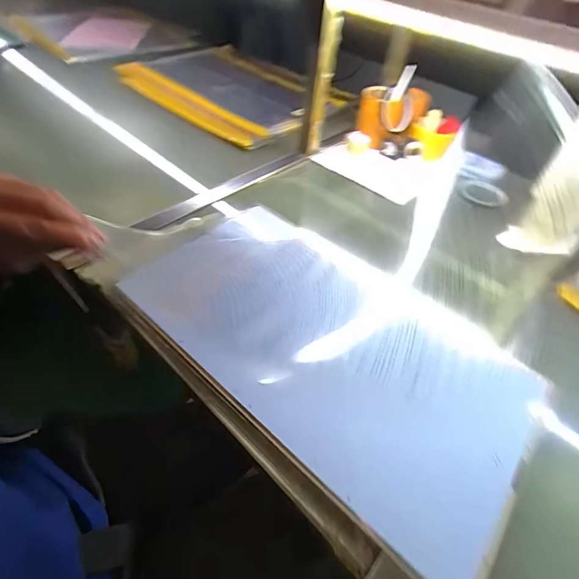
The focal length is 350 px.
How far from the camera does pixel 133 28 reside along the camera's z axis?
1348 mm

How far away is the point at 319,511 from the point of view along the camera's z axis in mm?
313

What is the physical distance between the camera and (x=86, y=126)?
1.433m

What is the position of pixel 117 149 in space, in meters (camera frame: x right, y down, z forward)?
(-0.666, -0.543, 1.374)

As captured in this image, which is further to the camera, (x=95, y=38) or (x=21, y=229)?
(x=95, y=38)

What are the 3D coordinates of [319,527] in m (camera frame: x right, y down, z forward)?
(0.026, 0.205, 0.306)

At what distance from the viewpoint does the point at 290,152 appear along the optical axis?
77.0cm

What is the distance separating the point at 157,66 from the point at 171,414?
0.963 meters

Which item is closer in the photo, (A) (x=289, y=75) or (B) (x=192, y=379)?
(B) (x=192, y=379)

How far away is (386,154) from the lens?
0.757 metres

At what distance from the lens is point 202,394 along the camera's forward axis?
378mm

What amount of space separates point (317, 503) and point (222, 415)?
0.405 feet

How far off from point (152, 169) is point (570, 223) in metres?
1.238

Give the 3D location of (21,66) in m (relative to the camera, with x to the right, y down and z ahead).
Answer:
(-1.534, -1.276, 2.027)

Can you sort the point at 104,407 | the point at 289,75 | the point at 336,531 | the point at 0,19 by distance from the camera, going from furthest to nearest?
the point at 0,19, the point at 289,75, the point at 104,407, the point at 336,531

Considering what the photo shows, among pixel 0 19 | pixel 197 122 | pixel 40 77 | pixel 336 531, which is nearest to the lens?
pixel 336 531

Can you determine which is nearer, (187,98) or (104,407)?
(104,407)

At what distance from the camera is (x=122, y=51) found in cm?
94.0

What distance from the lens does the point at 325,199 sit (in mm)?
665

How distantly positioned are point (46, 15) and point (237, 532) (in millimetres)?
1365

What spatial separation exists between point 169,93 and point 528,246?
883 millimetres

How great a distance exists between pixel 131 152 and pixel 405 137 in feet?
3.538

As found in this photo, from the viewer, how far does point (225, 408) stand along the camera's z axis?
1.200 ft
